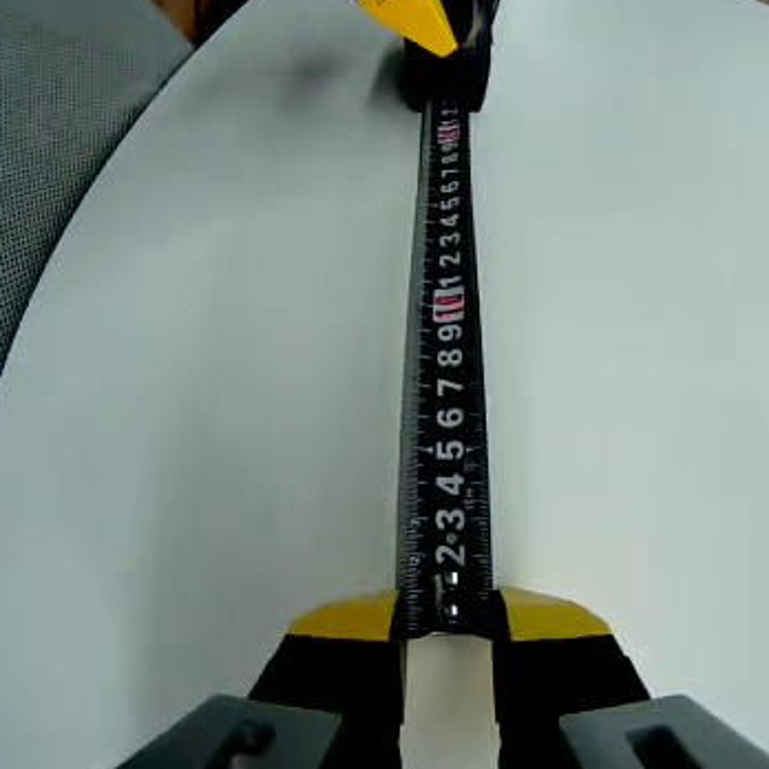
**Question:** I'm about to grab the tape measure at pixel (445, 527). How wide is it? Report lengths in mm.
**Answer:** 23 mm

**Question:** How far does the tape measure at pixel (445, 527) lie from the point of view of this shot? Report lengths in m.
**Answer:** 0.12 m

